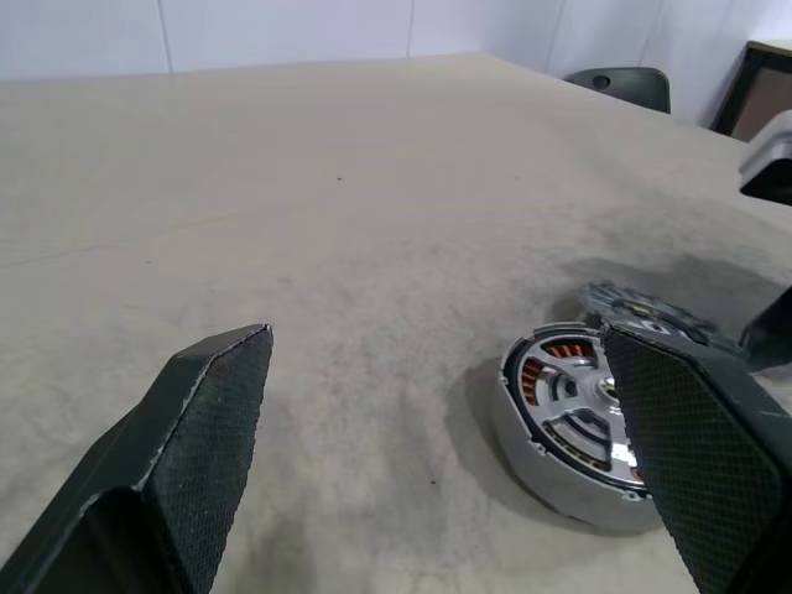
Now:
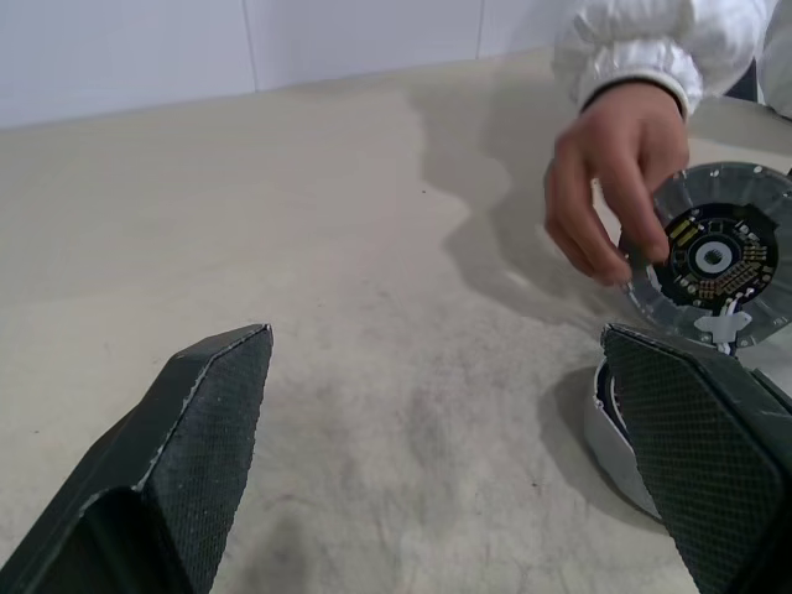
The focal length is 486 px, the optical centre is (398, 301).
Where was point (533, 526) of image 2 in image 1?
[429, 528]
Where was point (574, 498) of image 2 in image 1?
[476, 495]
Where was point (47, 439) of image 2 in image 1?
out of view
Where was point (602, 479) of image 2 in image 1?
[506, 474]
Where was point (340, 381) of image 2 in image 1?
hidden
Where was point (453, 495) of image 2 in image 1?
[342, 496]
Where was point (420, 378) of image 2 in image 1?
[316, 368]
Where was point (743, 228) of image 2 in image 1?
moved
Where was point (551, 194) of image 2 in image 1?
moved
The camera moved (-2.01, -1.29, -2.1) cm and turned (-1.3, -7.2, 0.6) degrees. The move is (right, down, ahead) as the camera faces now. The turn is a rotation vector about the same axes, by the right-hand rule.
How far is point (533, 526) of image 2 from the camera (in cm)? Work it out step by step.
Same point in image 1: (429, 528)
Lens distortion: small
Corrected for the turn = (429, 528) rotated by (1.3, 7.2, -0.6) degrees = (493, 518)
Shift in x = 493 - 533 = -40 px
Pixels from centre = 493 - 398 = 95 px
Depth = (focal length · move right - pixels from centre · move ahead) / shift = (486 · (-2.01) - 95 · (-2.1)) / (-40) = (-976.86 - (-199.5)) / (-40) = -777.36 / (-40) = 19.4 cm
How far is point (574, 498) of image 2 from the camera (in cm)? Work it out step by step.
Same point in image 1: (476, 495)
Lens distortion: small
Corrected for the turn = (476, 495) rotated by (1.3, 7.2, -0.6) degrees = (541, 487)
Shift in x = 541 - 574 = -33 px
Pixels from centre = 541 - 398 = 143 px
Depth = (focal length · move right - pixels from centre · move ahead) / shift = (486 · (-2.01) - 143 · (-2.1)) / (-33) = (-976.86 - (-300.3)) / (-33) = -676.56 / (-33) = 20.5 cm
